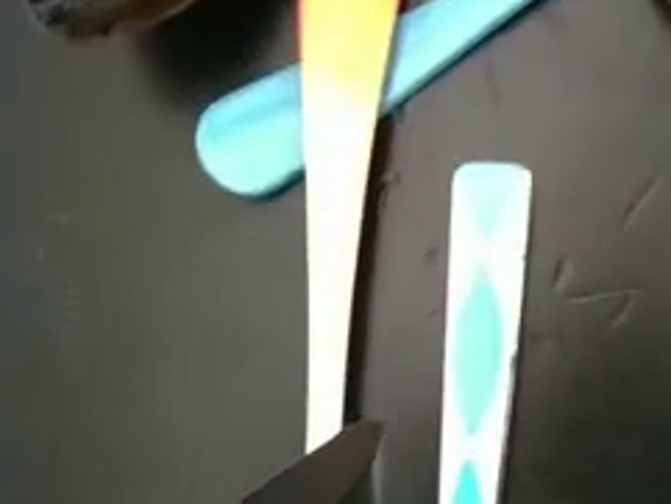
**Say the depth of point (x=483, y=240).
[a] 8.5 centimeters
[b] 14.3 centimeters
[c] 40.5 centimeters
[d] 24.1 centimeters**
[b]

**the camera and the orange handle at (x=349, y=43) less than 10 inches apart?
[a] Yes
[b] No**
[a]

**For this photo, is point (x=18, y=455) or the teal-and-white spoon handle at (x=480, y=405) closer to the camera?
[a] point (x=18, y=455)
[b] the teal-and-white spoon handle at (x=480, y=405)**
[b]

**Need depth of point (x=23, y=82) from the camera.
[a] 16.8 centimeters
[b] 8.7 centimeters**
[a]

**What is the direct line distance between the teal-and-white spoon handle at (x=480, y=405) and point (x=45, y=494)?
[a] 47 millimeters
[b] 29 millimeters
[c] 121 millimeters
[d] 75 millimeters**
[d]

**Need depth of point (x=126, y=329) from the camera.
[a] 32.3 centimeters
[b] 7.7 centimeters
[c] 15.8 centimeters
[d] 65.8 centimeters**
[c]

